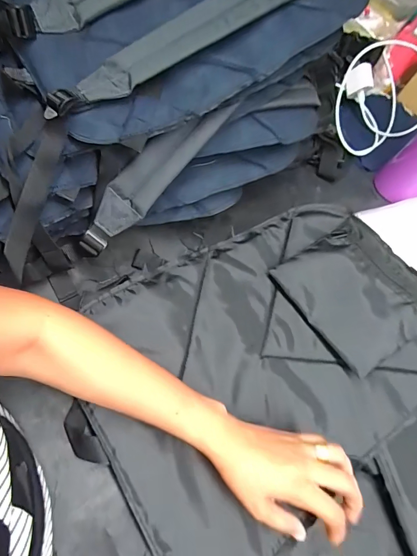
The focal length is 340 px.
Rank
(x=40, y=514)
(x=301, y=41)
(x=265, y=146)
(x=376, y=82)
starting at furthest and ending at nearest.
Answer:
1. (x=376, y=82)
2. (x=265, y=146)
3. (x=301, y=41)
4. (x=40, y=514)

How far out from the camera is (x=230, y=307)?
0.450 meters

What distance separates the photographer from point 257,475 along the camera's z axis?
0.328 meters

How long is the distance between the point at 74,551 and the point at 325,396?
0.321 metres

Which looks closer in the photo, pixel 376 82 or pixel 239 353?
pixel 239 353

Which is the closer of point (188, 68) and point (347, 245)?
point (188, 68)

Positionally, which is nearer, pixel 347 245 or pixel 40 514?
pixel 40 514

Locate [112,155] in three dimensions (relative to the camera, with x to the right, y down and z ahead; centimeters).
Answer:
(-11.1, -14.0, 36.4)

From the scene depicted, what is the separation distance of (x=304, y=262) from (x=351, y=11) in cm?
30.4

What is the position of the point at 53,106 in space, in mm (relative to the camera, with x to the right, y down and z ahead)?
(-159, -177, 315)

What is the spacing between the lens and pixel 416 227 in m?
0.593

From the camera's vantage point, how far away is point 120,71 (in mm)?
346

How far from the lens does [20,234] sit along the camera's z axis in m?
0.350

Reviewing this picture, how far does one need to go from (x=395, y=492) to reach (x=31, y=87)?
596mm

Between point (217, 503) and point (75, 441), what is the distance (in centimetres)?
15.9

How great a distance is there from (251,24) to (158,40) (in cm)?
11.1

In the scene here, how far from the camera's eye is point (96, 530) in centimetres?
34.6

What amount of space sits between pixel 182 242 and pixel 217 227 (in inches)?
2.49

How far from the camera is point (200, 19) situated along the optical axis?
36.7 cm

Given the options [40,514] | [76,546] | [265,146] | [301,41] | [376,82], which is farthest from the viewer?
[376,82]

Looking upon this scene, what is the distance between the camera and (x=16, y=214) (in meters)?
0.343

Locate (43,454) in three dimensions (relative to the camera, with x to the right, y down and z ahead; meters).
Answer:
(-0.182, 0.190, 0.356)

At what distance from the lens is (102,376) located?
0.297 meters
